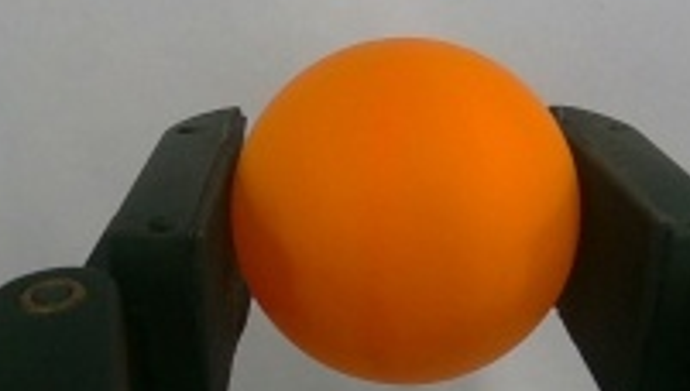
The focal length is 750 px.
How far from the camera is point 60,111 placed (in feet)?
0.60

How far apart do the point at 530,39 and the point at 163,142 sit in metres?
0.10

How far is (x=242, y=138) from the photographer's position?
4.31 inches

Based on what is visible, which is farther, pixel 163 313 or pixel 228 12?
pixel 228 12

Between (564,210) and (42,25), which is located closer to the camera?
(564,210)

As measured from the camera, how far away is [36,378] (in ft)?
0.21

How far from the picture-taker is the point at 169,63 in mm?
182

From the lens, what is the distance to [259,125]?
9.5 centimetres

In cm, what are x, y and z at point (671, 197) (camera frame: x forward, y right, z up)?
(8.3, 3.6, 0.0)

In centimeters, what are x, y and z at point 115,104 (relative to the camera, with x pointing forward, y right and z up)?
(18.2, -5.6, 2.2)

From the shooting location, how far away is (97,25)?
18.4 centimetres

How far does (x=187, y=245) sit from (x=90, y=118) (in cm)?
11.7

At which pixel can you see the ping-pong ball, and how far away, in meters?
(403, 207), 0.084 meters

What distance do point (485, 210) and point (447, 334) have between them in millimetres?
15

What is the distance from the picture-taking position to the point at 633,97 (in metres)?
0.17

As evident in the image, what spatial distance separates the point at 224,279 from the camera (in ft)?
0.30
